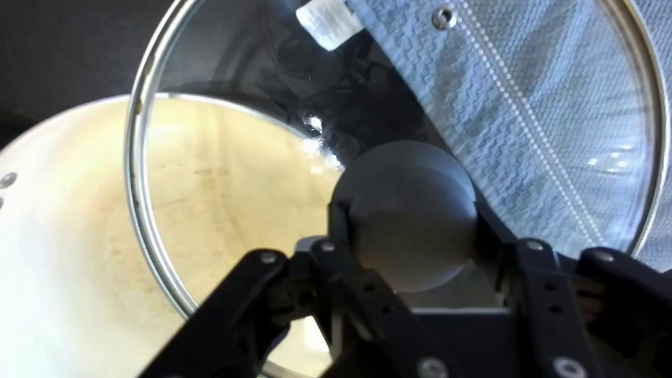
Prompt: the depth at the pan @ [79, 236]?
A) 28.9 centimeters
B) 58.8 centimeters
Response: A

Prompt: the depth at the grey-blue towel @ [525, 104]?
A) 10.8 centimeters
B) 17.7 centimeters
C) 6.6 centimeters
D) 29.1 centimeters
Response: D

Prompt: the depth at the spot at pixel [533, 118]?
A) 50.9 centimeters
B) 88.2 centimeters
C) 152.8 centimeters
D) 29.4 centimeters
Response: D

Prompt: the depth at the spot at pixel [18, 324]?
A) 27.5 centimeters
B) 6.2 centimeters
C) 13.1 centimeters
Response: A

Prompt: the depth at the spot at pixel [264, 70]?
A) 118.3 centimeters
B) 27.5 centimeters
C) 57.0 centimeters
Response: B

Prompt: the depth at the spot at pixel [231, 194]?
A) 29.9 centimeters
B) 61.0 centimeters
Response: A

